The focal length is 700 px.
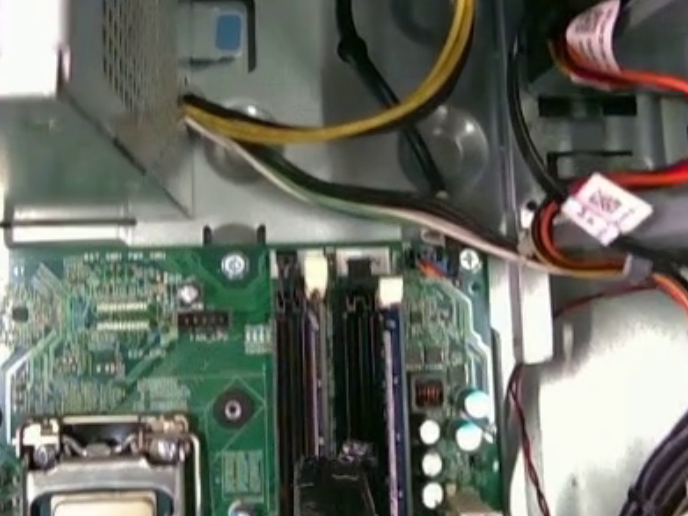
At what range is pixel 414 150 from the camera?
0.762 feet

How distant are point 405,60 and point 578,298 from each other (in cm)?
9.8

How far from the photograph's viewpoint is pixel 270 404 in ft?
0.70

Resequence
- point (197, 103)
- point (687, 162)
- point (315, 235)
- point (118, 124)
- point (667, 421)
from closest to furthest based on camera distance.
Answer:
1. point (118, 124)
2. point (687, 162)
3. point (197, 103)
4. point (315, 235)
5. point (667, 421)

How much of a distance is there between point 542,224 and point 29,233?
152mm

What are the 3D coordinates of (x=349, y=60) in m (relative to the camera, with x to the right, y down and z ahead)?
(0.002, -0.066, 0.230)

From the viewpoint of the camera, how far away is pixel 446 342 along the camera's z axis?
0.22 m

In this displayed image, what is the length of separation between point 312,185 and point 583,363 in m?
0.11

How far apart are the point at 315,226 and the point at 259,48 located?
0.205 ft

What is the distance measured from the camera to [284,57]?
0.23 m

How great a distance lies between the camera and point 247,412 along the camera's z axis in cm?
21.2

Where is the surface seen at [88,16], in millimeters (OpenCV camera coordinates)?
(-32, -30, 82)

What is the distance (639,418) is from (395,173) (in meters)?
0.12

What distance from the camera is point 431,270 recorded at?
8.67 inches

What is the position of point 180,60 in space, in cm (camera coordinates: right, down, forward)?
(-4.6, -5.6, 19.2)

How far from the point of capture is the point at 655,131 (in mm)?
237

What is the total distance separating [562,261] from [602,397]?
6.3cm

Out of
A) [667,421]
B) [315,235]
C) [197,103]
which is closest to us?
[197,103]

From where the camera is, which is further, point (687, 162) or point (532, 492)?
point (532, 492)

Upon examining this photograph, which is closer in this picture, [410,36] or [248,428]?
[248,428]

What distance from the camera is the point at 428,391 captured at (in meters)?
0.21

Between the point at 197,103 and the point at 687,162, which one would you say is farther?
the point at 197,103

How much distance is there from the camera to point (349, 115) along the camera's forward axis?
0.755 ft
